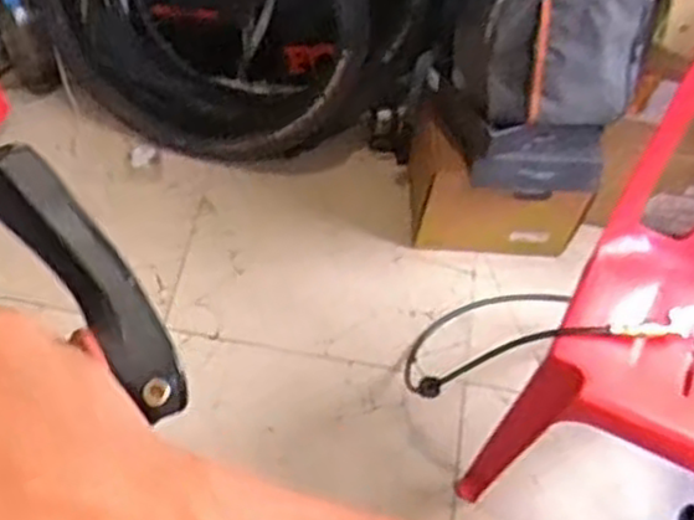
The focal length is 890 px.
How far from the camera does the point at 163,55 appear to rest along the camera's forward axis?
2.091 m

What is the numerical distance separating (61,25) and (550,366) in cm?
131.7

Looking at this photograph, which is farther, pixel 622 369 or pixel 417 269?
pixel 417 269

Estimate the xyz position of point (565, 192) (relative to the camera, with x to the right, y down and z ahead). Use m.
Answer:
(0.416, -0.123, 1.781)

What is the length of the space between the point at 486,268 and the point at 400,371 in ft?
1.007

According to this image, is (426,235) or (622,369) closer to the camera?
(622,369)

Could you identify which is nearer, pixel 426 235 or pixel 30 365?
pixel 30 365

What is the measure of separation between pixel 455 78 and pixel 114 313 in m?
1.494

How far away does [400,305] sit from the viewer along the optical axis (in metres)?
1.879

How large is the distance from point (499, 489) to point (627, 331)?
0.451 meters

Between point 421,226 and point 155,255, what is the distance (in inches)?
22.63

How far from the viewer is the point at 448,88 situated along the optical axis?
1726 millimetres

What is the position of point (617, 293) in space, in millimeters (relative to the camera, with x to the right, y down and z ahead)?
(405, 54, 1387)

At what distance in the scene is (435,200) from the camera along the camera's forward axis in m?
1.896

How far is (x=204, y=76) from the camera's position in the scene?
2123mm

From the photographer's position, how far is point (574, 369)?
1.258 metres

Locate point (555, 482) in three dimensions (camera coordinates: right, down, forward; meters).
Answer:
(0.374, 0.402, 1.611)

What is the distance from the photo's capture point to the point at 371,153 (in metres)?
2.063

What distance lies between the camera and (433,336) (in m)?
1.824

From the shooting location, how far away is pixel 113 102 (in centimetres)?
203.2

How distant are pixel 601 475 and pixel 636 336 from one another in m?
0.345

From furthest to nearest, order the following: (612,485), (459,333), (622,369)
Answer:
(459,333) → (612,485) → (622,369)

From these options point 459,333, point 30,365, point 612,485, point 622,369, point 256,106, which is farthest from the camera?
point 256,106
